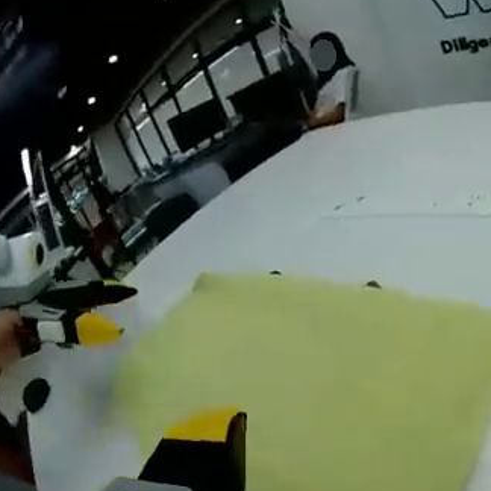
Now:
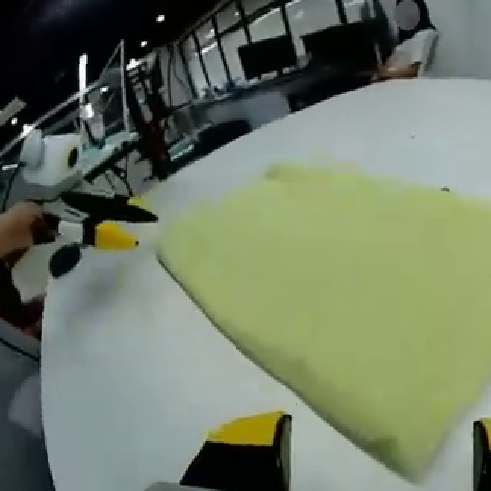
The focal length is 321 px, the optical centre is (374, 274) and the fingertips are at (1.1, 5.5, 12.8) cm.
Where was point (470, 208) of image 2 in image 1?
[409, 304]
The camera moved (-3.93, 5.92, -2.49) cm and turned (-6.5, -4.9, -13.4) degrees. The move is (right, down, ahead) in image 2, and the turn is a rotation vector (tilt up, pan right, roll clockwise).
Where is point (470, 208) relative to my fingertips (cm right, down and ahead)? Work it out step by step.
In image 1: (409, 304)
Lens distortion: small
Without the rotation = (409, 304) rotated by (6.5, 4.9, 13.4) degrees = (433, 279)
Disparity in y = 279 - 208 = 71 px
Pixels from centre = 279 - 274 = 5 px
Depth = (focal length · move down - pixels from centre · move ahead) / disparity = (321 · 5.92 - 5 · (-2.49)) / 71 = (1900.32 - (-12.45)) / 71 = 1912.77 / 71 = 26.9 cm
Right of the camera ≈ 8.4 cm
Down from the camera ≈ -5.8 cm
Offset = (right, down, depth) - fingertips = (8.4, -5.8, 26.9) - (1.1, 5.5, 12.8) = (7.3, -11.3, 14.1) cm
If I closed now, would that point be between the fingertips? no
